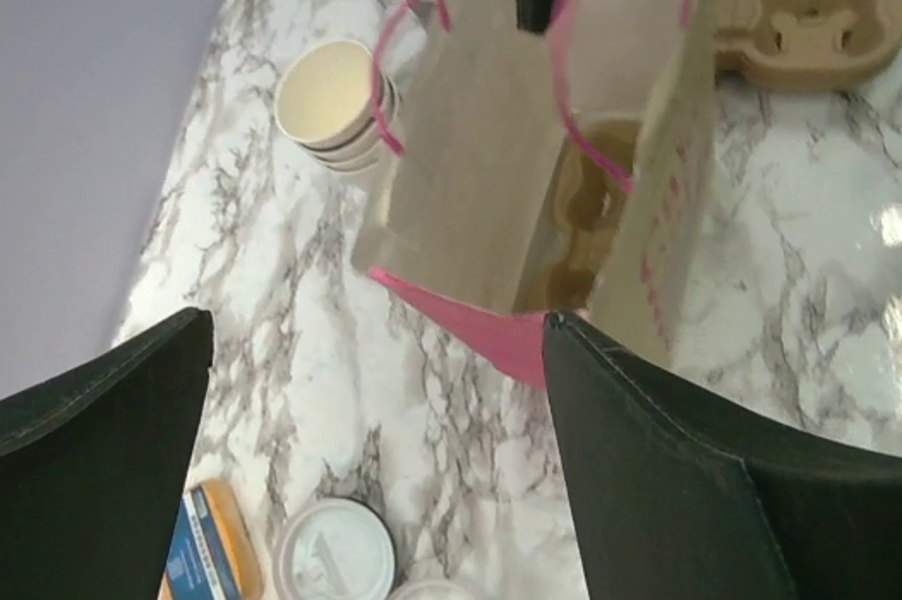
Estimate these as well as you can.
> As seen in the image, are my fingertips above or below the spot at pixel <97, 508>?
In the image, the fingertips are above the spot at pixel <97, 508>.
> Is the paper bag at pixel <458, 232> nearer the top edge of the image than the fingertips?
Yes.
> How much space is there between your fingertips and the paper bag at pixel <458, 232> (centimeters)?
That's about 25.7 cm.
